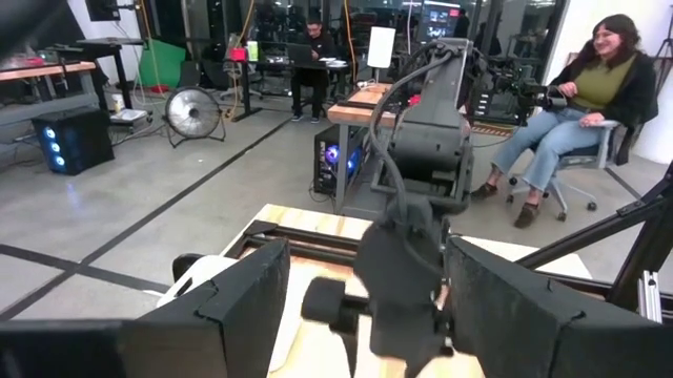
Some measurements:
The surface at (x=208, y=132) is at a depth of 3.75 metres.
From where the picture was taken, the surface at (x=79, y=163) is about 2.97 metres away.
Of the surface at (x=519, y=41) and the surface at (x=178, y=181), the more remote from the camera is the surface at (x=519, y=41).
